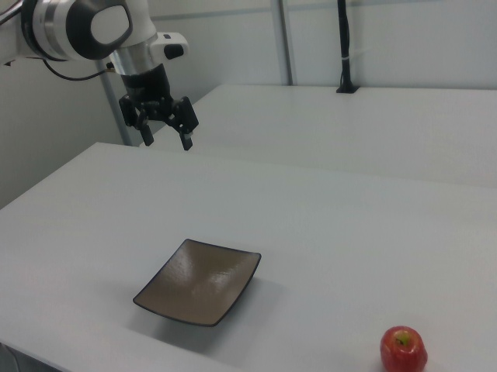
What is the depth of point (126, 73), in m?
0.779
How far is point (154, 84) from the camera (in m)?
0.803
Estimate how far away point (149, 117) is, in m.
0.872
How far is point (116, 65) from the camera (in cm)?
78.0
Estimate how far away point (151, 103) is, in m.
0.847
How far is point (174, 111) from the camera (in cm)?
86.8
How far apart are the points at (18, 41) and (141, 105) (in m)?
0.228
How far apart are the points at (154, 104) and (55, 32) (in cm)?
22.2
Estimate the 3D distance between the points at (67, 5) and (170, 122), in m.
0.265
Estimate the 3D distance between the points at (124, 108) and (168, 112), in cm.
9.8
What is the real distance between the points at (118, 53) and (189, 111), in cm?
15.6
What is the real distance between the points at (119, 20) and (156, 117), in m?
0.212
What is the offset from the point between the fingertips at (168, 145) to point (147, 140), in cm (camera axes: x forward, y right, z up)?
0.6, -4.4, 1.0
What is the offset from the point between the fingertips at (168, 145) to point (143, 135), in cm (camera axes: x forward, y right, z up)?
-0.4, -4.9, 1.9
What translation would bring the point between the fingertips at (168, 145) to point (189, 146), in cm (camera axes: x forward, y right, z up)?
-3.3, 4.3, -0.4
